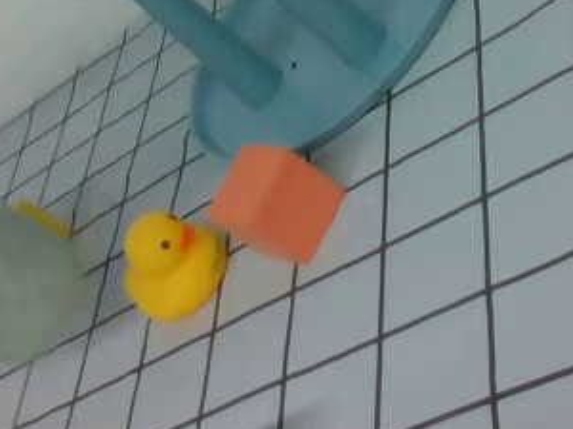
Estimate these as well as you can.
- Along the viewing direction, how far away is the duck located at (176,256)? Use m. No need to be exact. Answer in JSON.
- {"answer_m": 0.44}
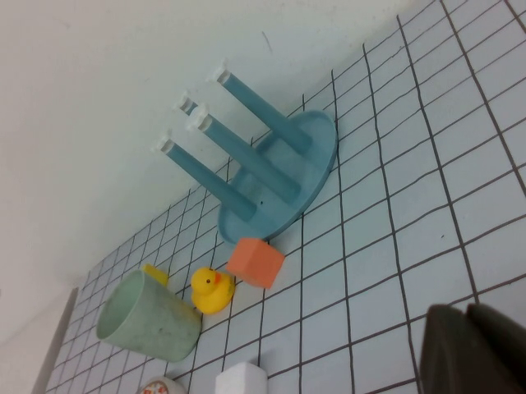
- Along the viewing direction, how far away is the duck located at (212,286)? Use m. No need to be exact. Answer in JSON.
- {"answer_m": 0.44}
